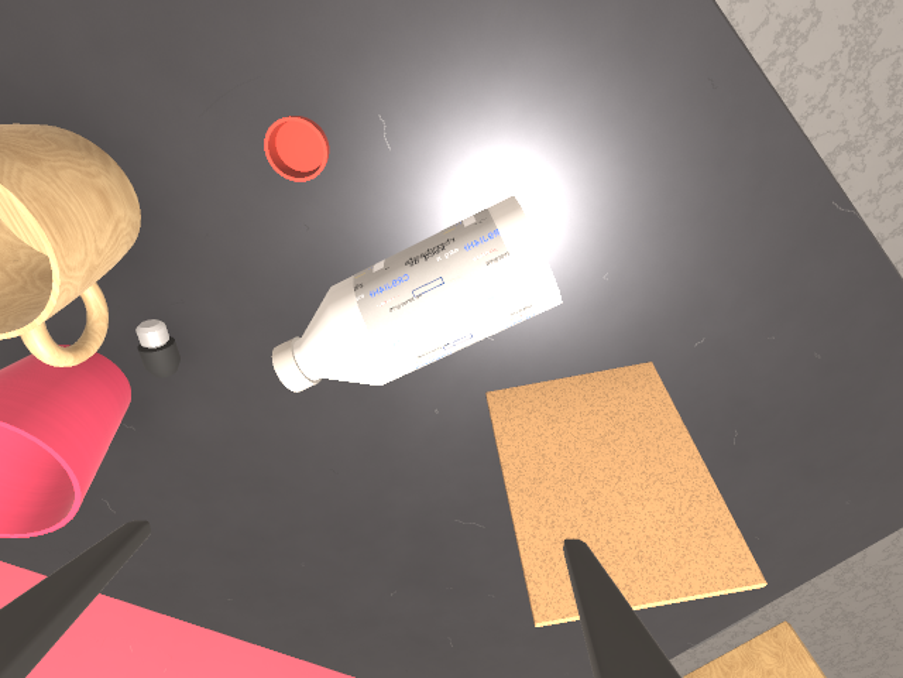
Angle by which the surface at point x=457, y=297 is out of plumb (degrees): 74
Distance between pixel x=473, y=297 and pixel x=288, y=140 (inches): 5
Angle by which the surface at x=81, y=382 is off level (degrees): 81
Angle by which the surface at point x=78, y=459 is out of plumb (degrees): 9
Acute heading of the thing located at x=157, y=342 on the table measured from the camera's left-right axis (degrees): 89
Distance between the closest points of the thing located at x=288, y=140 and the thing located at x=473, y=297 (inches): 2
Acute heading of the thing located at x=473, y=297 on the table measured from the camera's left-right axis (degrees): 26
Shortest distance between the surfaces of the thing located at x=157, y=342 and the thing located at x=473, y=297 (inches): 3
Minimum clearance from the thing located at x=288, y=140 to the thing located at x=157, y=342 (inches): 5
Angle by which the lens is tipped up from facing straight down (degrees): 30
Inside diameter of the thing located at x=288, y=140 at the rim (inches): 1
